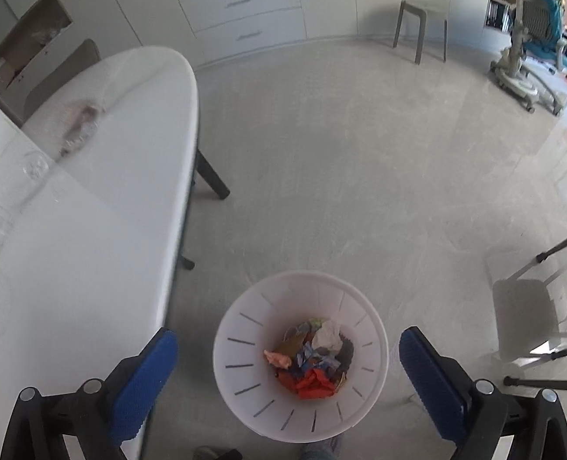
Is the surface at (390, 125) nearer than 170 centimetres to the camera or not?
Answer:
yes
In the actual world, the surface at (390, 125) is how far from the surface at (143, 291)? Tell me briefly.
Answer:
Best guess: 131.0 centimetres.
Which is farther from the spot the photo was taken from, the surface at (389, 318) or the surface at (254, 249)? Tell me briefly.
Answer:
The surface at (254, 249) is farther.
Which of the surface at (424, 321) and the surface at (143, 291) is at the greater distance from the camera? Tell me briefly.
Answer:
The surface at (424, 321) is further.
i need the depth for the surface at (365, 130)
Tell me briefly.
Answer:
About 118.9 centimetres.
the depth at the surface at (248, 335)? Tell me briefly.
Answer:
Roughly 43.8 centimetres.
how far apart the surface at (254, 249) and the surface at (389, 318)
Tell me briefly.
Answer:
My estimate is 54.5 centimetres.
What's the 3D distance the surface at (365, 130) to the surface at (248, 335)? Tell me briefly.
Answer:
About 110.0 centimetres, straight-line.
